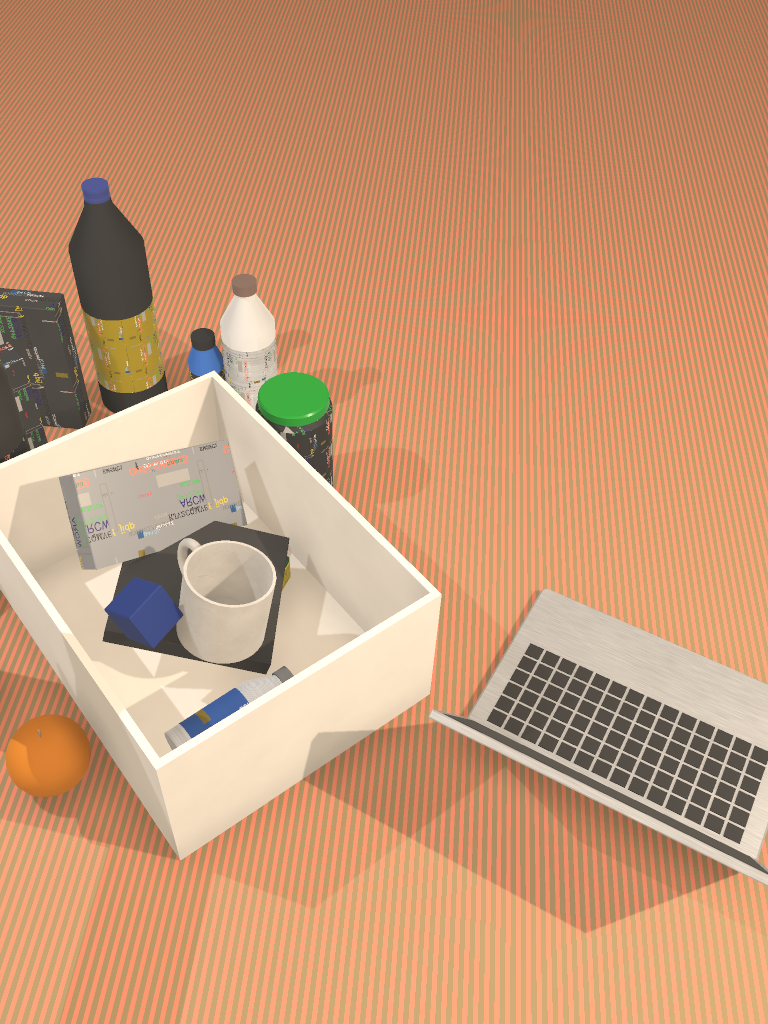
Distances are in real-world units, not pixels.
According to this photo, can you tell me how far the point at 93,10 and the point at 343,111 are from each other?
710mm

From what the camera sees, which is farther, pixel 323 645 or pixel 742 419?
pixel 742 419

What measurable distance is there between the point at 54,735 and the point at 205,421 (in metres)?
0.41

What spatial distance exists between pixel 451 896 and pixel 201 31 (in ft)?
6.29

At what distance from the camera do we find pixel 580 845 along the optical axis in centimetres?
96.4

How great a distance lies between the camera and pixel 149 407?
111.7 centimetres

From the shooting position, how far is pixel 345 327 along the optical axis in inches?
58.87

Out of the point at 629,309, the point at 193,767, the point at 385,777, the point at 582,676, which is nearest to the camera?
the point at 193,767

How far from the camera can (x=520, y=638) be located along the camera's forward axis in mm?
1111

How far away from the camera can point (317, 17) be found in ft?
7.38

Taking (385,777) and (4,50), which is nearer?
(385,777)

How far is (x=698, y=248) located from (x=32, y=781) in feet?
4.28

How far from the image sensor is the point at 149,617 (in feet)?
3.12

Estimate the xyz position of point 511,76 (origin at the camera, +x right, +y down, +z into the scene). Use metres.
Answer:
(0.260, -0.889, 2.080)

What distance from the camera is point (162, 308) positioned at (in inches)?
59.54

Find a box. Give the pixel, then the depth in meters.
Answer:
[150,502], 1.064 meters

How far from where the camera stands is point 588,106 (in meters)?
2.00

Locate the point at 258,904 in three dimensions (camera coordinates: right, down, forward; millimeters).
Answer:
(-113, 353, 917)
